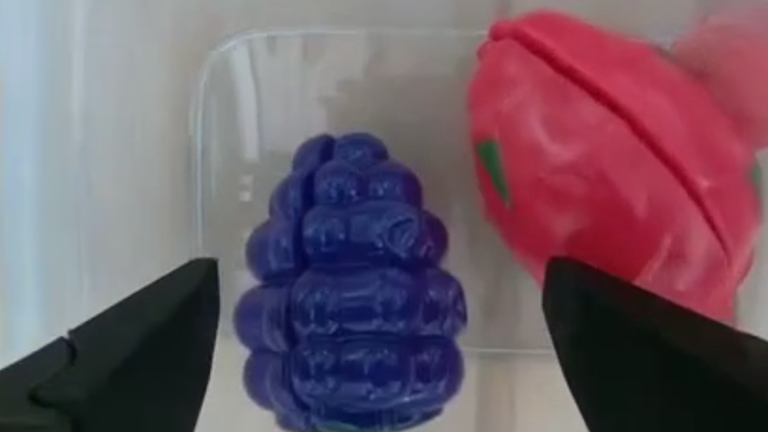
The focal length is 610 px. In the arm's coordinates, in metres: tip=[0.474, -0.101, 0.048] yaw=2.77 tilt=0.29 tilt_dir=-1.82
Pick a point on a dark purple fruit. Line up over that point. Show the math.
Dark purple fruit: at (352, 288)
Going straight down, the gripper lands at: (387, 286)
Error right in the picture: about -0.006 m
Error up in the picture: about 0.000 m
Picture right, in the arm's axes = (cos(yaw), sin(yaw)) = (cos(2.77), sin(2.77)) = (-0.932, 0.363)
Picture up, in the arm's axes = (-sin(yaw), cos(yaw)) = (-0.363, -0.932)
Move = error right * picture right + error up * picture up = -0.006 * (-0.932, 0.363) + 0.000 * (-0.363, -0.932) = (0.006, -0.002) m
Target = tip + move = (0.474, -0.101) + (0.006, -0.002) = (0.480, -0.103) m
Distance to move = sqrt(0.006^2 + (-0.002)^2) = 0.006 m
Lined up to begin with (within 0.02 m)? 0.006 < 0.02, so yes
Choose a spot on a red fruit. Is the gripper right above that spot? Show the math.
Red fruit: at (599, 162)
Going straight down, the gripper lands at: (387, 286)
Error right in the picture: about 0.037 m
Error up in the picture: about 0.023 m
Picture right, in the arm's axes = (cos(yaw), sin(yaw)) = (cos(2.77), sin(2.77)) = (-0.932, 0.363)
Picture up, in the arm's axes = (-sin(yaw), cos(yaw)) = (-0.363, -0.932)
Move = error right * picture right + error up * picture up = 0.037 * (-0.932, 0.363) + 0.023 * (-0.363, -0.932) = (-0.043, -0.008) m
Target = tip + move = (0.474, -0.101) + (-0.043, -0.008) = (0.431, -0.109) m
Distance to move = sqrt((-0.043)^2 + (-0.008)^2) = 0.044 m
Lined up (within 0.02 m)? 0.044 >= 0.02, so no
